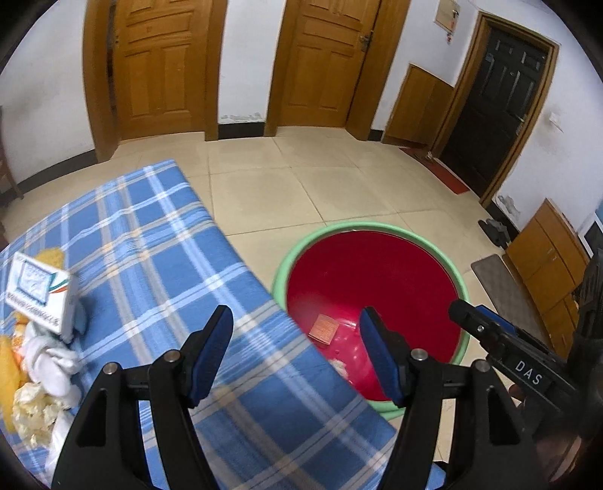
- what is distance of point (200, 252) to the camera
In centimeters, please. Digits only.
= 21
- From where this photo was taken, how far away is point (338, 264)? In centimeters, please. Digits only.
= 36
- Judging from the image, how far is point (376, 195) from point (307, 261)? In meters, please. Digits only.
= 1.22
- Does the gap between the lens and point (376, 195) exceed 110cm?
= yep
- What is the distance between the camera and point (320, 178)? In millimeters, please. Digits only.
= 1366
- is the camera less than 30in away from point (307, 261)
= yep
